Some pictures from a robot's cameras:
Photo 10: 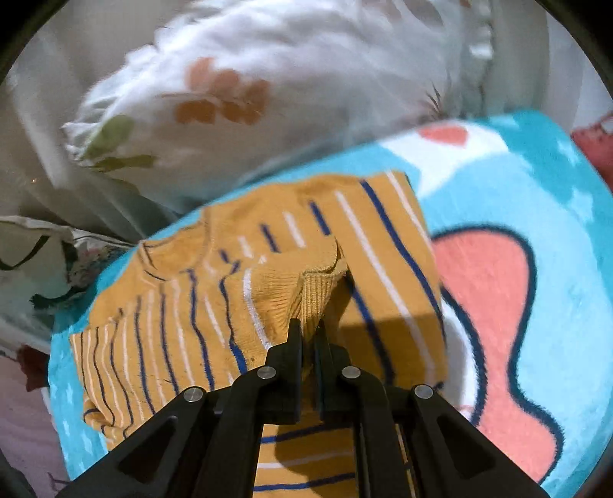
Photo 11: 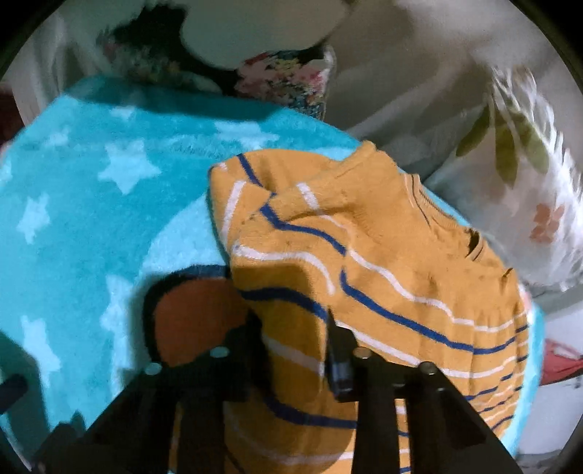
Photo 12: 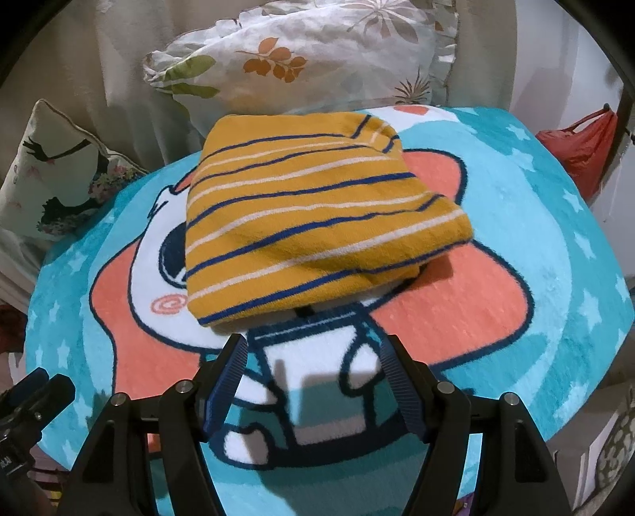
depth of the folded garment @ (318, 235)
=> Along the camera's viewing axis, the folded garment @ (318, 235) is 15.4 cm out.
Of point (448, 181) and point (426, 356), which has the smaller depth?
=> Between point (448, 181) and point (426, 356), the one that comes first in depth is point (426, 356).
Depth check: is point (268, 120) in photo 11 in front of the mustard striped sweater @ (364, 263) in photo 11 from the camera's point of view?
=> No.
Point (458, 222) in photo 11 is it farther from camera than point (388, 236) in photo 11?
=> Yes.
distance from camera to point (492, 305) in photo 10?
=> Point (492, 305) in photo 10 appears at a camera distance of 14.8 cm.
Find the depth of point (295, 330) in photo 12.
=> The scene depth at point (295, 330) in photo 12 is 18.7 cm.
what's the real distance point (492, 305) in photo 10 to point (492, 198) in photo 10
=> The actual distance between point (492, 305) in photo 10 and point (492, 198) in photo 10 is close to 11.0 cm.
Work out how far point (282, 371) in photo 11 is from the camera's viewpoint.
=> Point (282, 371) in photo 11 sits 8.4 cm from the camera.
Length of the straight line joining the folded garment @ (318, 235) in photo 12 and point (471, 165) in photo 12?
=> The segment joining the folded garment @ (318, 235) in photo 12 and point (471, 165) in photo 12 has a length of 24.1 cm.
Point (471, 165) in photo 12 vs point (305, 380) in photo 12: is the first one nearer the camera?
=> No.
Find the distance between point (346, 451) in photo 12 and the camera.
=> In camera coordinates, point (346, 451) in photo 12 has a depth of 13.9 cm.
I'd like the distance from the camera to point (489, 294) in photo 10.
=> From where the picture was taken, point (489, 294) in photo 10 is about 15.2 cm away.
